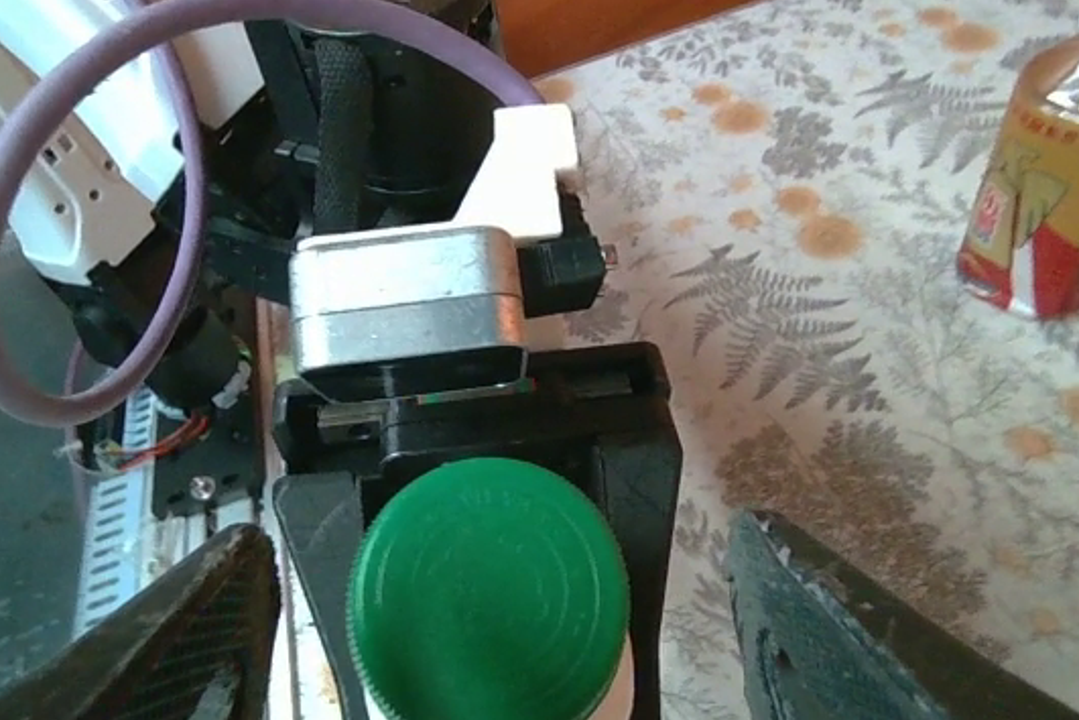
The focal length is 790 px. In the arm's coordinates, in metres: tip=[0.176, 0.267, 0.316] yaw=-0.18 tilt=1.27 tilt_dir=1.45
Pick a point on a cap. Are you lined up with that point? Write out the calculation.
Cap: pixel (484, 607)
Spot straight below the gripper: (523, 603)
Error right in the image ≈ -0.005 m
Error up in the image ≈ 0.000 m
Image right, in the arm's axes = (cos(yaw), sin(yaw)) = (cos(-0.18), sin(-0.18)) = (0.984, -0.179)
Image up, in the arm's axes = (-sin(yaw), cos(yaw)) = (0.179, 0.984)
Move = error right * image right + error up * image up = -0.005 * (0.984, -0.179) + 0.000 * (0.179, 0.984) = (-0.005, 0.001) m
Target = tip + move = (0.176, 0.267) + (-0.005, 0.001) = (0.171, 0.268) m
Length of the move = sqrt((-0.005)^2 + 0.001^2) = 0.005 m
Lined up (within 0.02 m)? 0.005 < 0.02, so yes
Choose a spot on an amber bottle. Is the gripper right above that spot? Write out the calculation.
Amber bottle: pixel (1049, 190)
Spot straight below the gripper: (523, 603)
Error right in the image ≈ 0.240 m
Error up in the image ≈ 0.261 m
Image right, in the arm's axes = (cos(yaw), sin(yaw)) = (cos(-0.18), sin(-0.18)) = (0.984, -0.179)
Image up, in the arm's axes = (-sin(yaw), cos(yaw)) = (0.179, 0.984)
Move = error right * image right + error up * image up = 0.240 * (0.984, -0.179) + 0.261 * (0.179, 0.984) = (0.283, 0.214) m
Target = tip + move = (0.176, 0.267) + (0.283, 0.214) = (0.459, 0.481) m
Length of the move = sqrt(0.283^2 + 0.214^2) = 0.355 m
Lined up (within 0.02 m)? 0.355 >= 0.02, so no
